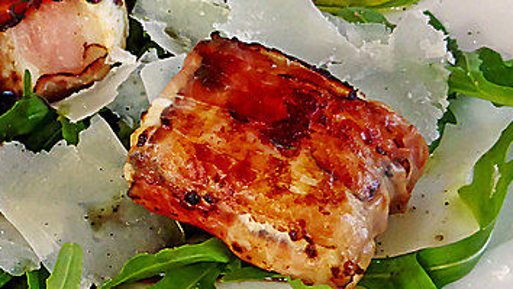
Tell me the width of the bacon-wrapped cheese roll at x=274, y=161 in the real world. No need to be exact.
36mm.
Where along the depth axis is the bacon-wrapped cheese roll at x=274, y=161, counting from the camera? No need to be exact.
224mm.
